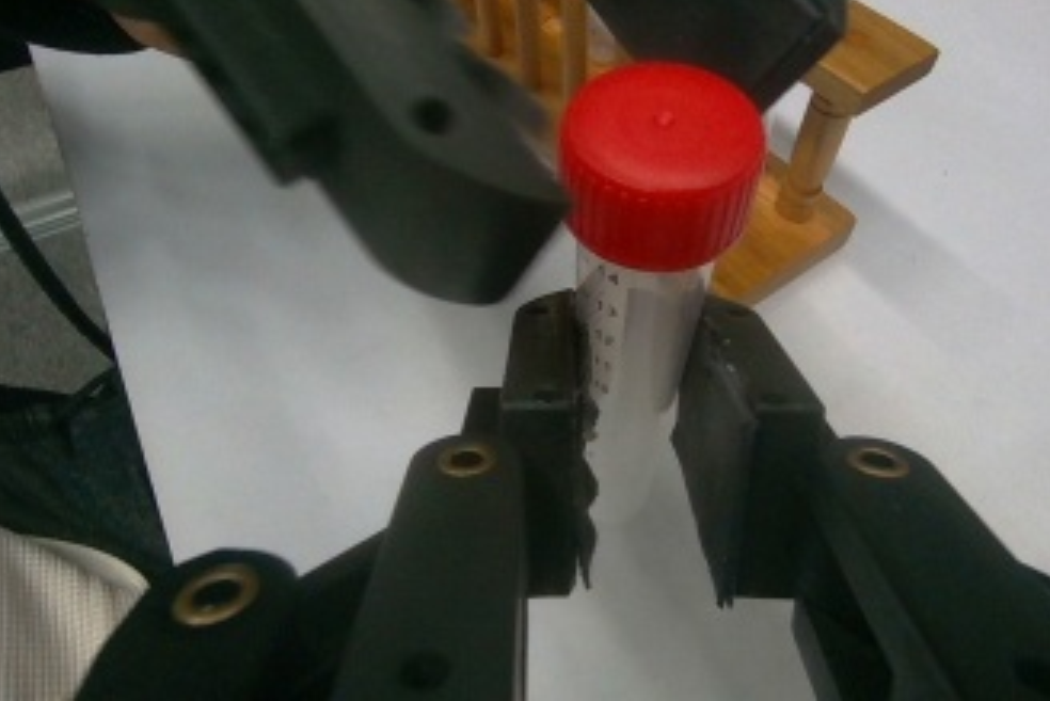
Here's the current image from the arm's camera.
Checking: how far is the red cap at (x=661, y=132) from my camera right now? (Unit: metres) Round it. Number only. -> 0.06
